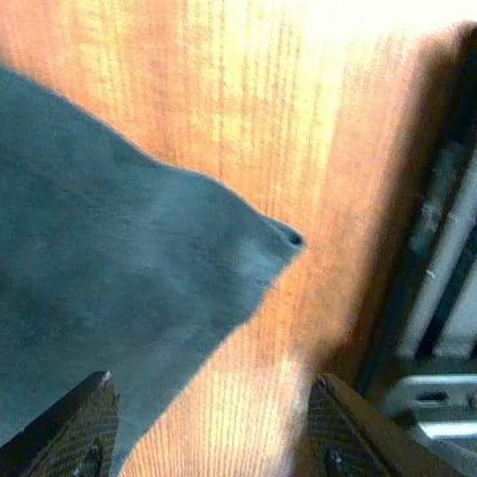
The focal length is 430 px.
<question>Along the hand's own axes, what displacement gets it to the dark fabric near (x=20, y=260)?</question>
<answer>63 millimeters to the left, 6 millimeters up and 52 millimeters forward.</answer>
